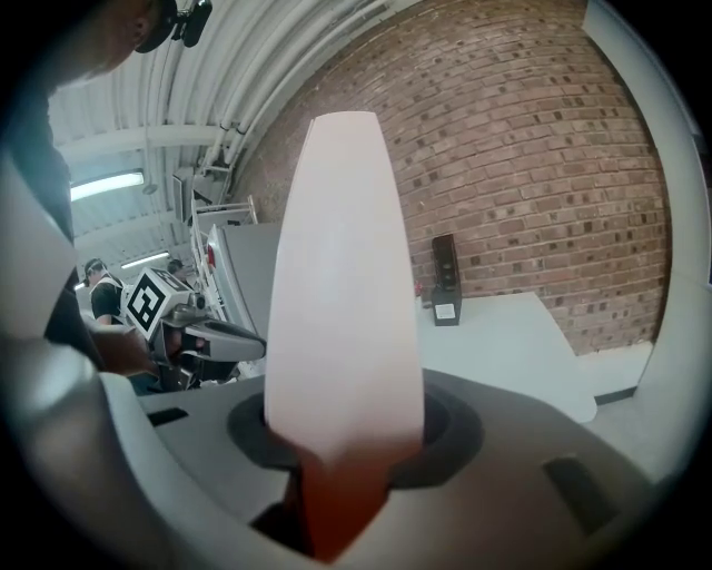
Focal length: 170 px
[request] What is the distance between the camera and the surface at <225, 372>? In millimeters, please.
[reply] Roughly 183 millimeters.
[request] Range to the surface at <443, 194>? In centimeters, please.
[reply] Roughly 64.1 centimeters.
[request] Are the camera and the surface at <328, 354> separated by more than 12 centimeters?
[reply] No.
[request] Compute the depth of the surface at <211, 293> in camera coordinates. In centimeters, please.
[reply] Roughly 123.0 centimeters.
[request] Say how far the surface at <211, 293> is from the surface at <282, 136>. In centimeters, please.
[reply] Roughly 150.1 centimeters.
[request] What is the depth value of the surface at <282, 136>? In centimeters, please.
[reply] Roughly 109.4 centimeters.
